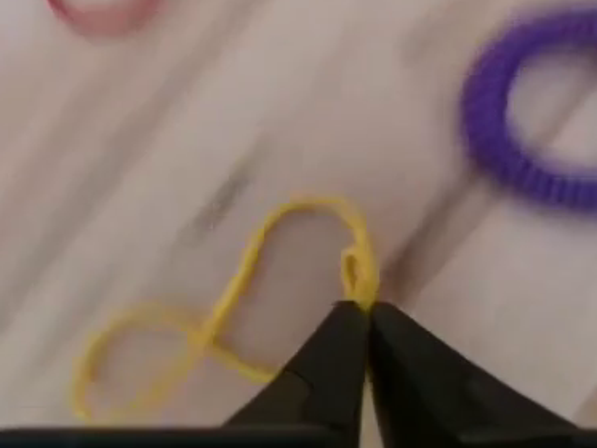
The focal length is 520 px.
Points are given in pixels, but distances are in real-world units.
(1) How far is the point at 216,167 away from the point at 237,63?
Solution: About 2.4 centimetres, straight-line.
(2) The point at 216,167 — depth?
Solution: The point at 216,167 sits about 11.8 centimetres away.
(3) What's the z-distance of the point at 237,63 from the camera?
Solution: The depth is 11.8 centimetres.
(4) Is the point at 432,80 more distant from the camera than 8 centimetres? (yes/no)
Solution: yes
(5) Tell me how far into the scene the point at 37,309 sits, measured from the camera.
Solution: 12.1 centimetres from the camera.
